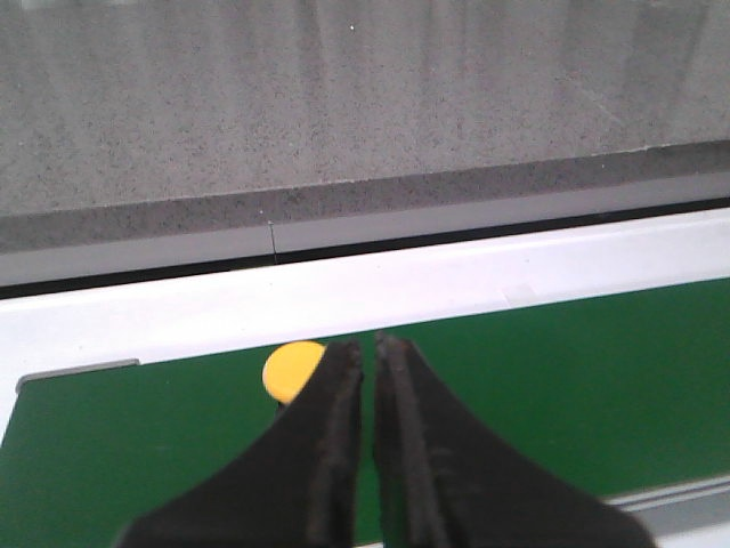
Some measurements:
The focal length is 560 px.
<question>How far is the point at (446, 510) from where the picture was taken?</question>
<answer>0.062 m</answer>
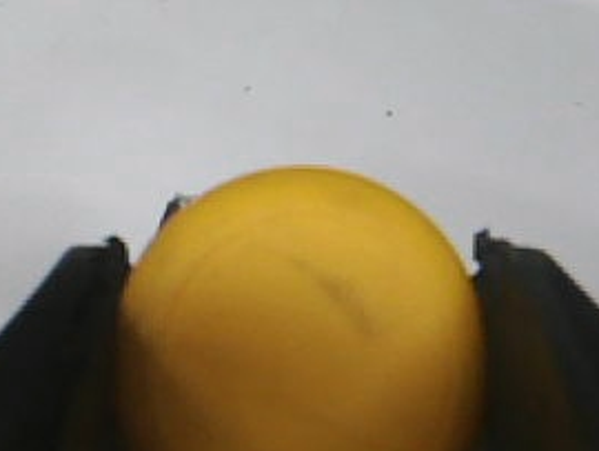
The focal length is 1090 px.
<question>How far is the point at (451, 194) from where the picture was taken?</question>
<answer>0.329 m</answer>
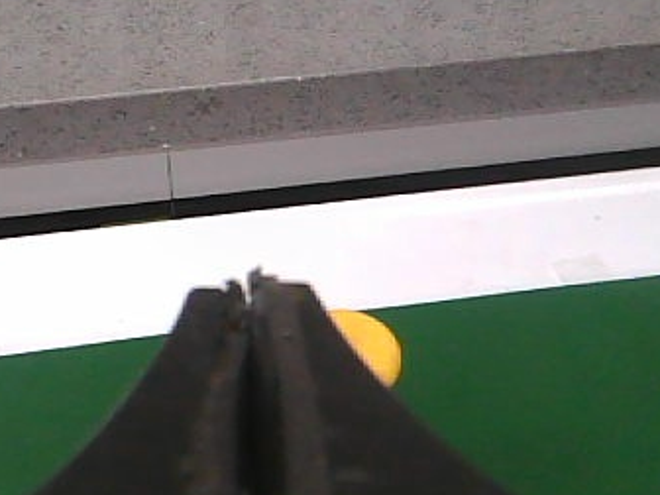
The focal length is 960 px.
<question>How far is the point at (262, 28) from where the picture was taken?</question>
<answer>0.591 m</answer>
